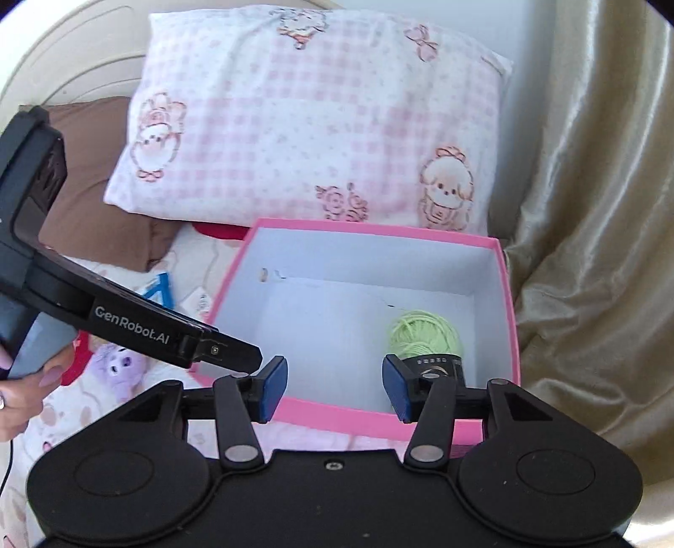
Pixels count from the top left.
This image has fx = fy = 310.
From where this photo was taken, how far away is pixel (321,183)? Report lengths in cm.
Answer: about 45.0 centimeters
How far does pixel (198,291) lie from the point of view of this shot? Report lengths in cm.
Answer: about 42.7 centimeters
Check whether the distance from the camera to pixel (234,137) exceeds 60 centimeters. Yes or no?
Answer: no
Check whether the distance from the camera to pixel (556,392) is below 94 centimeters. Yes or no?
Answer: yes
